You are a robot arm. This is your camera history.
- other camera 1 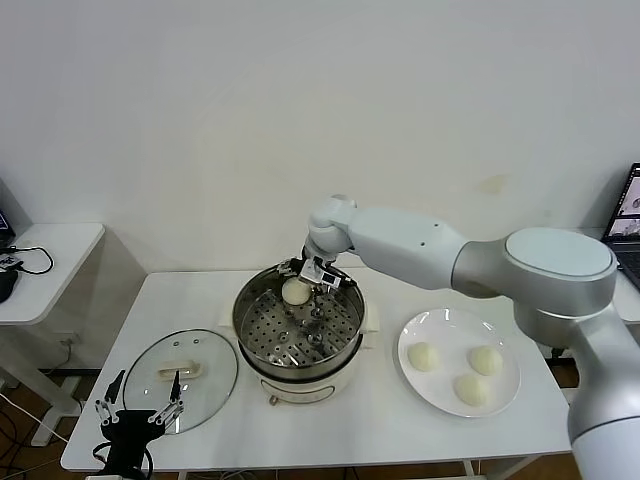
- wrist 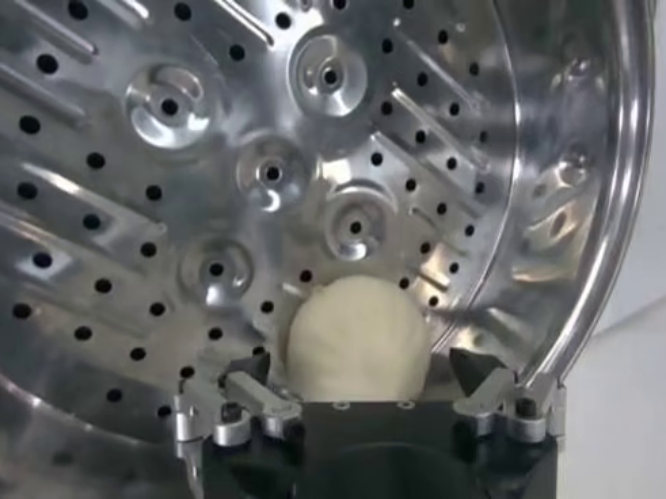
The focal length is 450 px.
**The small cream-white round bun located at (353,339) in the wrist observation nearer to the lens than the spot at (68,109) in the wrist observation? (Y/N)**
N

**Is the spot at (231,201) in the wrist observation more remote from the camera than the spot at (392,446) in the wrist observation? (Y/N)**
Y

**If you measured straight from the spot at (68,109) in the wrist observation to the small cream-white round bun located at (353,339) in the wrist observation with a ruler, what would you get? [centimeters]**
The distance is about 16.0 centimetres.

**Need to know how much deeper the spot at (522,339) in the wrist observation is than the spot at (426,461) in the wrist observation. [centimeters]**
Roughly 11.5 centimetres.

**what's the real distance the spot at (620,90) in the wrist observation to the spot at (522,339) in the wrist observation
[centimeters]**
Around 13.2 centimetres.

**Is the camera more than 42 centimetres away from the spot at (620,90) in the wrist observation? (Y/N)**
N

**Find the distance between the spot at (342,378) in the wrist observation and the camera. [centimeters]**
22.8 centimetres from the camera.

